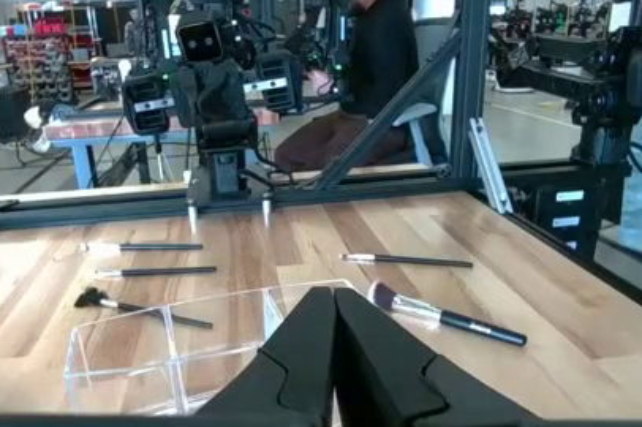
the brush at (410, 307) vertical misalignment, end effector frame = down by 17.0 cm
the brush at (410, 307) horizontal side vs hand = right
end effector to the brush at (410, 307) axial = 31.3 cm
